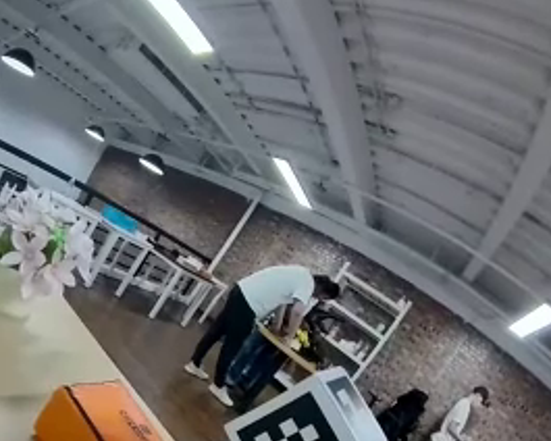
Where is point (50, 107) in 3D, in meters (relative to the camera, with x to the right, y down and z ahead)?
(-3.338, -2.115, 4.348)

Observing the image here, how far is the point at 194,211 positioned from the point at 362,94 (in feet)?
9.89

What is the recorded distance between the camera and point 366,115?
3.31m

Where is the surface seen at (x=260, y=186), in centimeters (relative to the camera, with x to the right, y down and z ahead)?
(-21.5, -52.9, 519.9)

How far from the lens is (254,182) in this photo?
5.22 metres

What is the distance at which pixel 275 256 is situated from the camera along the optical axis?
4840 millimetres

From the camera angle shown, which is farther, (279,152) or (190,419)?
(279,152)

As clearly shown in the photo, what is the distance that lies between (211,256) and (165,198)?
1304 millimetres

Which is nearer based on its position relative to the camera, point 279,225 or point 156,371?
point 156,371

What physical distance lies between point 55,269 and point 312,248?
4.60 meters

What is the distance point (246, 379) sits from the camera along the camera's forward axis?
260.4cm

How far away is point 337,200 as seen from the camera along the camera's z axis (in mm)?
5088

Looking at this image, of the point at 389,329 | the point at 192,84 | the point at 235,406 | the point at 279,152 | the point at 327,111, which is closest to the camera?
the point at 235,406

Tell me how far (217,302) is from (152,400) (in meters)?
2.74

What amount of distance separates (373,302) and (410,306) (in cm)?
50.6

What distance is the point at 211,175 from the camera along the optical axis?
528.4 centimetres

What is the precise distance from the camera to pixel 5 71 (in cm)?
375.0

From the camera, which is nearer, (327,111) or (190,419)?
(190,419)

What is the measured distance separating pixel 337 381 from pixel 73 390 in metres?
0.23

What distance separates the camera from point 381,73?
2.74 metres

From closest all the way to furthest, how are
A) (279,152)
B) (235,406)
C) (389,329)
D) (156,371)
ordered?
(156,371) → (235,406) → (389,329) → (279,152)

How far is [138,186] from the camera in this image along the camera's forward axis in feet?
15.98

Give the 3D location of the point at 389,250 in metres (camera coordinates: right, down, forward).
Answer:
(1.603, 0.364, 4.741)
